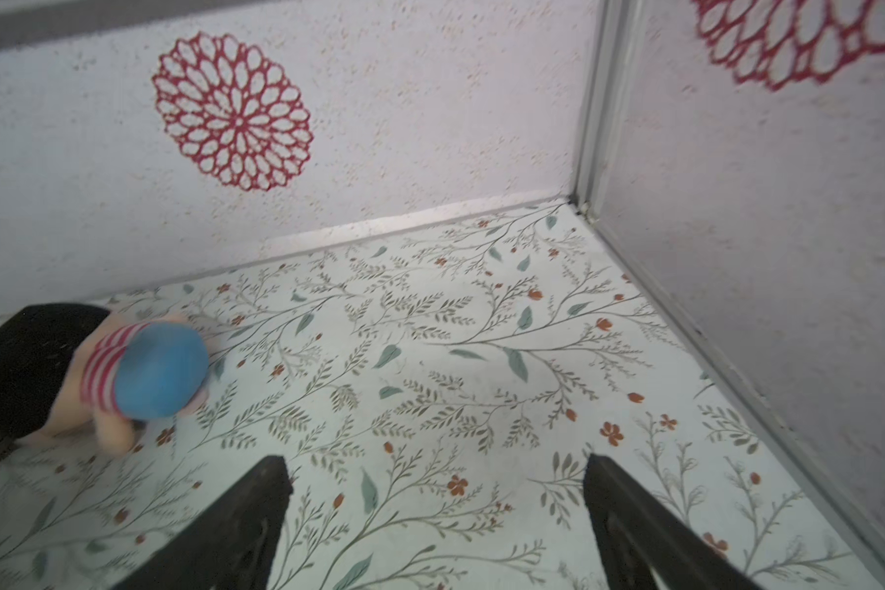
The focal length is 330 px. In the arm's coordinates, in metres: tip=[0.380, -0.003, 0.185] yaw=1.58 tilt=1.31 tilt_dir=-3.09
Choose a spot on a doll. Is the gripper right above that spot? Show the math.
Doll: at (121, 372)
Spot straight below the gripper: below the image
Offset right in the image ≈ -0.292 m
Offset up in the image ≈ 0.128 m
Image right, in the arm's axes = (cos(yaw), sin(yaw)) = (cos(1.58), sin(1.58)) = (-0.009, 1.000)
Image up, in the arm's axes = (-sin(yaw), cos(yaw)) = (-1.000, -0.009)
Move = offset right × image right + offset up × image up = -0.292 × (-0.009, 1.000) + 0.128 × (-1.000, -0.009) = (-0.125, -0.293) m
Target = tip + move = (0.380, -0.003) + (-0.125, -0.293) = (0.255, -0.296) m
Distance to move = √((-0.125)² + (-0.293)²) = 0.319 m
Lined up (within 0.02 m)? 0.319 ≥ 0.02, so no
